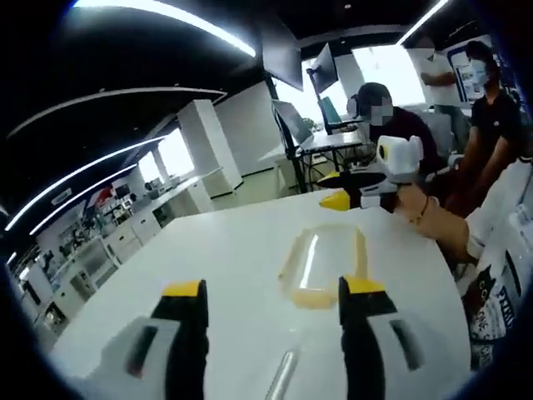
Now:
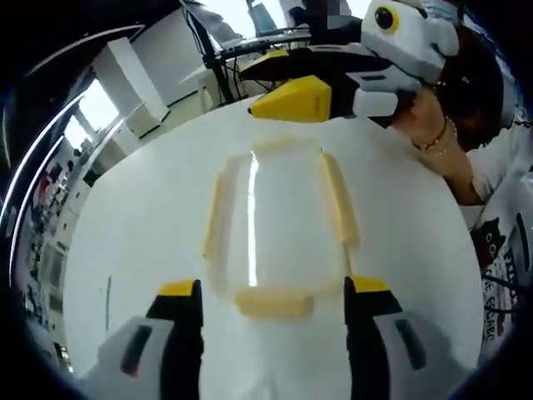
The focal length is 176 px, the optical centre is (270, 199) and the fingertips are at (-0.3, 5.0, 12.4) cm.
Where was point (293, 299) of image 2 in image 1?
[321, 296]
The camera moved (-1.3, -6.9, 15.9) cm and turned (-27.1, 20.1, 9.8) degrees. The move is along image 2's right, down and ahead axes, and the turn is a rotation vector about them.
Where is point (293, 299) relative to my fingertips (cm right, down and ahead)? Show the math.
In image 1: (321, 296)
Lens distortion: too large to triangulate
Depth ≈ 13.6 cm
Right of the camera ≈ 2.0 cm
Down from the camera ≈ 8.8 cm
From the fingertips = (right, down, depth) - fingertips = (2.0, 8.8, 13.6) - (-0.3, 5.0, 12.4) = (2.3, 3.8, 1.2) cm
Is that point where the fingertips would close? no
